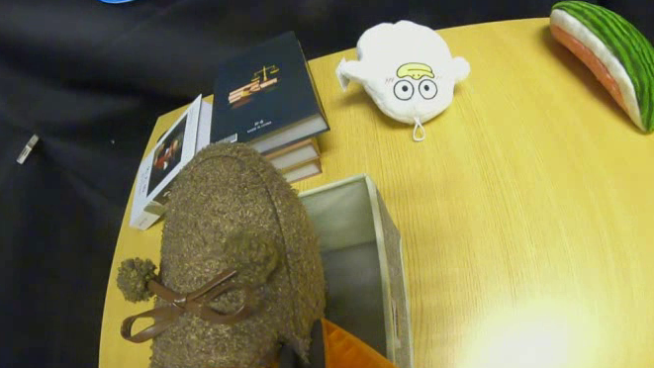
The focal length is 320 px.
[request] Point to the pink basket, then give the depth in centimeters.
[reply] There isn't a pink basket in this view.
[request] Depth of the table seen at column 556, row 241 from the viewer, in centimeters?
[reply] 31.9 cm.
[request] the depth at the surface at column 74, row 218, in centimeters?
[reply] 84.3 cm.
